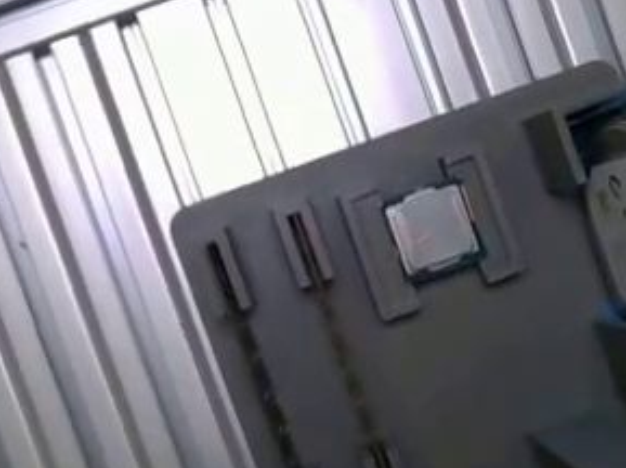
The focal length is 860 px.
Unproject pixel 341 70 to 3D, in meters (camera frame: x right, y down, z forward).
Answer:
(0.012, -0.072, 0.380)

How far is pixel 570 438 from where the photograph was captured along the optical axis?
349 mm

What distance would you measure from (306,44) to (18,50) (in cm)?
12.7

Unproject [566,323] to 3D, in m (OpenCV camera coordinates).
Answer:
(0.110, 0.039, 0.374)

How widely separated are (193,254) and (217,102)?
0.068 m

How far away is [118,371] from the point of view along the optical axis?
1.224ft

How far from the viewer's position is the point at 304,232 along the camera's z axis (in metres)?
0.351

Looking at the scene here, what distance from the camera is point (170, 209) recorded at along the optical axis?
37.6cm

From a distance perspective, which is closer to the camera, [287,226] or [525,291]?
[287,226]

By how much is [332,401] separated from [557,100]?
0.535ft

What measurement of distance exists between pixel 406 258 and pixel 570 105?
90mm

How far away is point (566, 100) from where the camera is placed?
0.375 metres

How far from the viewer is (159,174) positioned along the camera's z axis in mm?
376

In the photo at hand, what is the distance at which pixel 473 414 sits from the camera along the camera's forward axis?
0.372 metres

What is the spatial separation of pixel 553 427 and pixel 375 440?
7.7 centimetres

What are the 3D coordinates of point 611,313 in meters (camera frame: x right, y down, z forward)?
(0.129, 0.034, 0.372)

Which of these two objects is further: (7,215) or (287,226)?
(7,215)

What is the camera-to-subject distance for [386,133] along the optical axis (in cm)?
37.6

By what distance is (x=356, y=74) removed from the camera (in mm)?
380

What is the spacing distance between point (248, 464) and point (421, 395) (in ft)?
0.269
